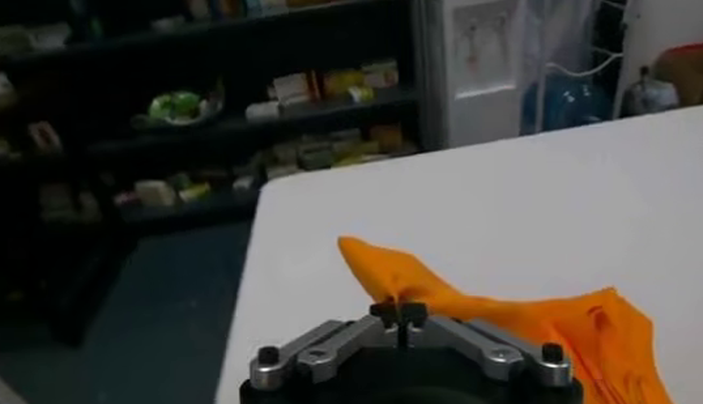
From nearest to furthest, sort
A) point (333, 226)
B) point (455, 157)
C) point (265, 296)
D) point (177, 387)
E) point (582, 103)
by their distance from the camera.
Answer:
point (265, 296)
point (333, 226)
point (455, 157)
point (177, 387)
point (582, 103)

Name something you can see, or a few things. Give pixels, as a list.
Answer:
- shirt (531, 334)

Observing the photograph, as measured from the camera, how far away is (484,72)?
5.235ft

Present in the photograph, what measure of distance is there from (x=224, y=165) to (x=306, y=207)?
1.570 m

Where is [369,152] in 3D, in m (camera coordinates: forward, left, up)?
(1.968, -0.083, 0.226)

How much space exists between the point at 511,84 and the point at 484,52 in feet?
0.562

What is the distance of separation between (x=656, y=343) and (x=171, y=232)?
1984 millimetres

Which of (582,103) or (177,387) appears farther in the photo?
(582,103)

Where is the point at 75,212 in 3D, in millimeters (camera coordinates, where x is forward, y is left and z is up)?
(2030, 1266, -48)

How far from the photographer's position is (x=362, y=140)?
199.2 cm

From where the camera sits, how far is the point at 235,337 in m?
0.421

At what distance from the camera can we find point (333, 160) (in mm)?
1974

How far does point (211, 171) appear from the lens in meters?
2.017

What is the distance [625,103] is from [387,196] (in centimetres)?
189.5

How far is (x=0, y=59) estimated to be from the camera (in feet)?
5.109

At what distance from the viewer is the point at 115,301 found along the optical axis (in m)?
1.692

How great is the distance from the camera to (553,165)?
0.561m

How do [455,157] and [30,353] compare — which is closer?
[455,157]
